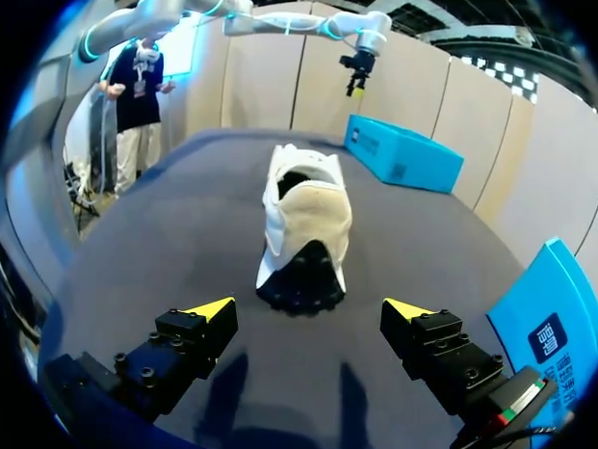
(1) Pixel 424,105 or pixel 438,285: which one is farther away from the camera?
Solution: Pixel 424,105 is further away.
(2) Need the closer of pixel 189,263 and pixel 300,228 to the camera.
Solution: Pixel 300,228, by the look of it.
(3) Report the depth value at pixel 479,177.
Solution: 157.7 centimeters from the camera.
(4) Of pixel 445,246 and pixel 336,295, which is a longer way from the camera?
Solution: Pixel 445,246 is further.
